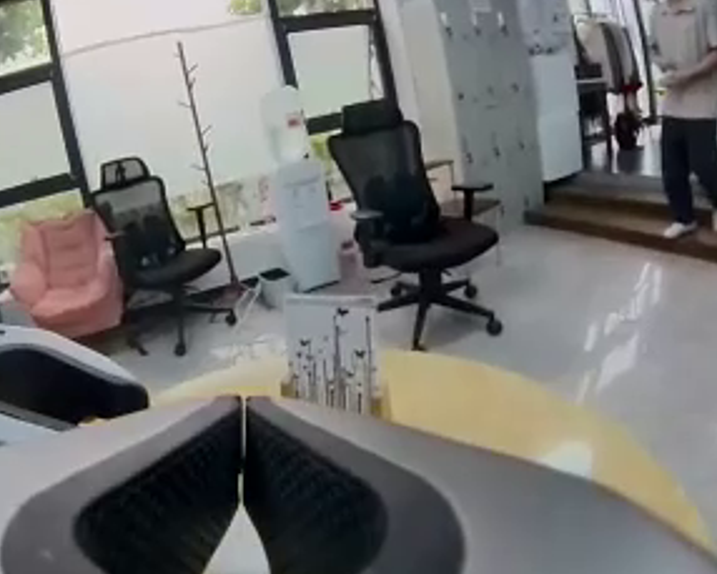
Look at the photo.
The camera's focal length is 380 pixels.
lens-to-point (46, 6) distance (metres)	1.56
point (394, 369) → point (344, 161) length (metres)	1.58
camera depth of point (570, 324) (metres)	1.82
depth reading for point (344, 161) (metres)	1.87
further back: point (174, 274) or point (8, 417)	point (174, 274)
